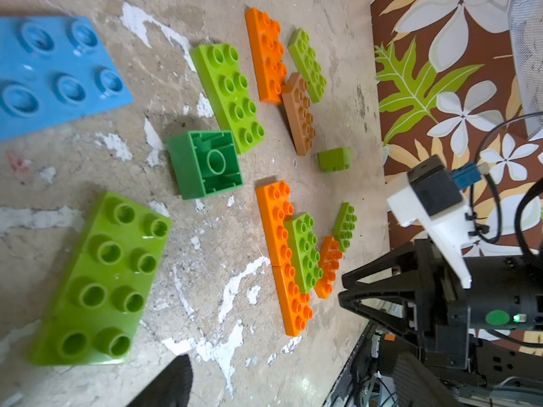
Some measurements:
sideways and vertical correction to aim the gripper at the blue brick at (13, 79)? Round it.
Centering the claw on the blue brick at (13, 79) means moving it 9 cm left and 9 cm up.
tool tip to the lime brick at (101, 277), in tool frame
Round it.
For the tool tip to get to the lime brick at (101, 277), move it 8 cm left, 2 cm up and 2 cm forward.
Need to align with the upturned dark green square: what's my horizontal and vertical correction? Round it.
For the TCP to aim directly at the upturned dark green square, the required in-plane correction is 5 cm left and 5 cm up.
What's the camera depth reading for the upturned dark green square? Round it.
The depth of the upturned dark green square is 14 cm.
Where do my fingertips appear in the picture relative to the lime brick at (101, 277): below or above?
The fingertips appear below the lime brick at (101, 277) in the picture.
